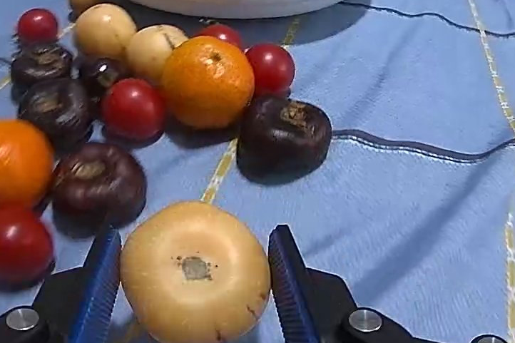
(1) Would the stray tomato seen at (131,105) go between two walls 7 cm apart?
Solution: Yep
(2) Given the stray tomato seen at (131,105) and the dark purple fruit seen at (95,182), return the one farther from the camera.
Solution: The stray tomato
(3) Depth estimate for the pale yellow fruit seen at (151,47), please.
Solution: 23.7 cm
